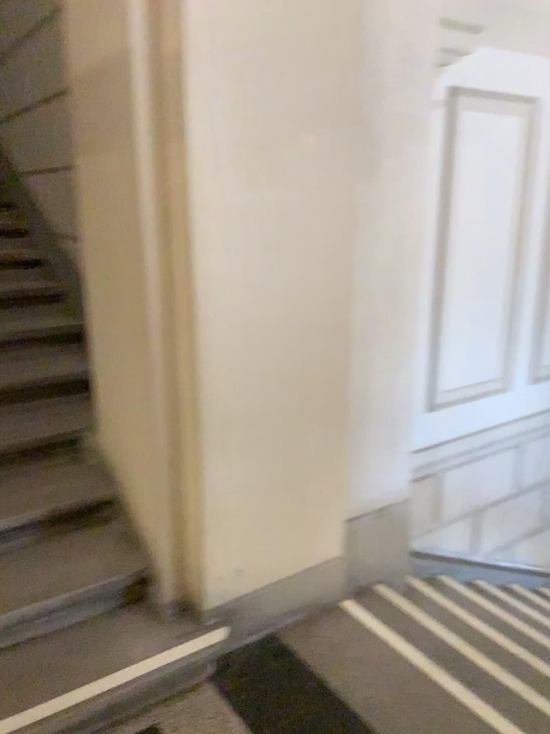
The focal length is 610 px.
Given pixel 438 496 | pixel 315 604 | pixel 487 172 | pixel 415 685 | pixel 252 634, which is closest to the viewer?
pixel 415 685

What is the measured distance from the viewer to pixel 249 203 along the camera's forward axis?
5.61 feet

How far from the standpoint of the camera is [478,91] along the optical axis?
2.75 meters

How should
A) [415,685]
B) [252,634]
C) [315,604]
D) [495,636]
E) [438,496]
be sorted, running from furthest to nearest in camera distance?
[438,496] > [495,636] > [315,604] > [252,634] > [415,685]

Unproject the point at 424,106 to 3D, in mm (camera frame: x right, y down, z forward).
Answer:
(535, -936, 2221)

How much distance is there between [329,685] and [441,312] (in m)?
1.75

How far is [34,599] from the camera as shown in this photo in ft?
6.00

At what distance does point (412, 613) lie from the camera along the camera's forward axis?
2.44 meters

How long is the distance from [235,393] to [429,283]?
4.53ft

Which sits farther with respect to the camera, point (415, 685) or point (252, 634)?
point (252, 634)

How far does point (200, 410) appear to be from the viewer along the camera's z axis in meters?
1.76

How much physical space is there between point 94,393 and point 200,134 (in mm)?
1043

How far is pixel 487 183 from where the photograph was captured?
294cm

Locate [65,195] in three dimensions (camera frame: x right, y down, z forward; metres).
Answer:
(-1.05, -0.85, 3.06)

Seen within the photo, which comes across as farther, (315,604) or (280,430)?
(315,604)

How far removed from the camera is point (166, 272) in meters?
1.67

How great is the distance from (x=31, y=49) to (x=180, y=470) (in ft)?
8.25

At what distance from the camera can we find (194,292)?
1669mm

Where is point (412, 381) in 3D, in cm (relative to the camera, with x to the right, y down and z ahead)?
(58, 7, 259)

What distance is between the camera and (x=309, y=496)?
6.84ft

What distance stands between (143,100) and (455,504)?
2.66 metres

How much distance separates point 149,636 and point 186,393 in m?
0.77

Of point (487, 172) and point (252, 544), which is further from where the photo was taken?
point (487, 172)
